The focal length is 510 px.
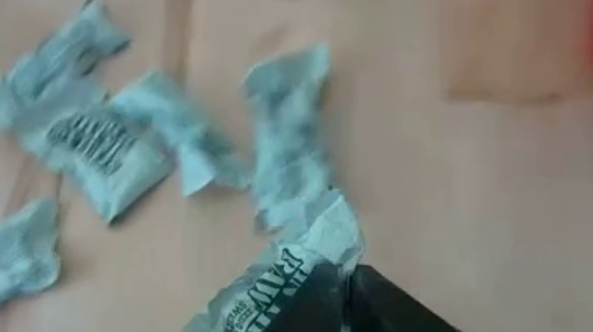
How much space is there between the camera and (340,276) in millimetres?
99

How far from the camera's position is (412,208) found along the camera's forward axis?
150mm

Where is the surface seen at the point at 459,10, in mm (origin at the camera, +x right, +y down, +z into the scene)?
(54, -51, 170)

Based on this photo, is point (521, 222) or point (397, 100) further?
point (397, 100)

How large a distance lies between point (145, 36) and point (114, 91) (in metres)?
0.02

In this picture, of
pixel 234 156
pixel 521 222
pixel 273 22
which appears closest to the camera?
pixel 521 222

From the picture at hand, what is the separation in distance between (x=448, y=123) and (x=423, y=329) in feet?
0.32

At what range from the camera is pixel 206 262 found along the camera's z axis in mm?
156

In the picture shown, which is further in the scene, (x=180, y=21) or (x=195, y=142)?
(x=180, y=21)

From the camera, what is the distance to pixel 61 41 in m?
0.19

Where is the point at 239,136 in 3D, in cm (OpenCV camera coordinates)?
(-1.9, -1.0, 16.9)

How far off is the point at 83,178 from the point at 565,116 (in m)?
0.15

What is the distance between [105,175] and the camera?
0.553 feet

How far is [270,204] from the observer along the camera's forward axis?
0.15 meters

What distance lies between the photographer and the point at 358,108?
16.5cm

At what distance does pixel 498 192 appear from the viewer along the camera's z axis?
5.75 inches

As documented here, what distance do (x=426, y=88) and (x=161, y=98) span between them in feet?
0.28

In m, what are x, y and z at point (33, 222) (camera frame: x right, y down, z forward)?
(-0.088, 0.019, 0.169)

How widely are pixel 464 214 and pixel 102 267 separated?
0.12 metres

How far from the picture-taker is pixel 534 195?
0.14 metres

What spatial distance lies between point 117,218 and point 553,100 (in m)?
0.14

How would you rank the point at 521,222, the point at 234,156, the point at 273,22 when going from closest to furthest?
the point at 521,222 → the point at 234,156 → the point at 273,22

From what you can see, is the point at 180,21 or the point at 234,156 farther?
the point at 180,21
